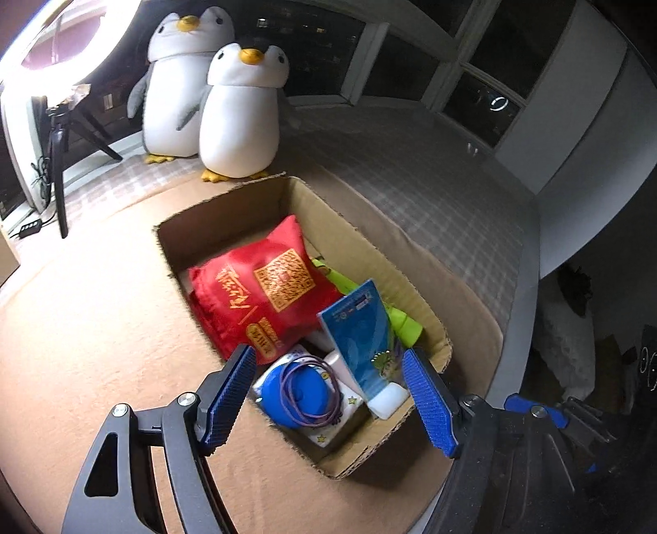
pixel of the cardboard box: (x=361, y=263)
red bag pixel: (x=255, y=287)
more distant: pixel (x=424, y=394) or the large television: Not in the image
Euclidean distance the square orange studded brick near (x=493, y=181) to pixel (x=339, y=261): Not found
